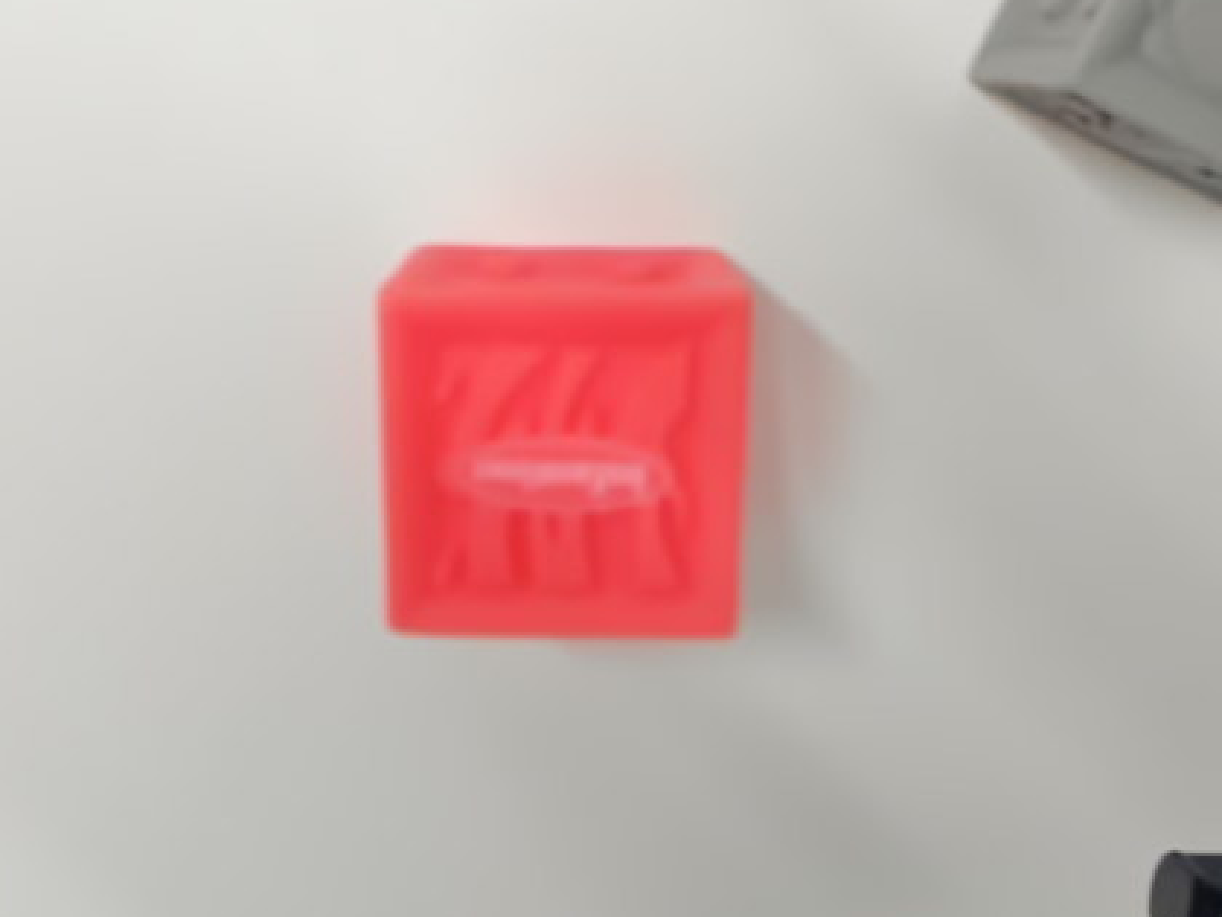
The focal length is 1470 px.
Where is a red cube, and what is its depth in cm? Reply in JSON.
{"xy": [565, 388], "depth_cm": 21.4}
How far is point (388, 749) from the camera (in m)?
0.285
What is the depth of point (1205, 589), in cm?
27.8
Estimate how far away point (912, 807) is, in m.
0.289
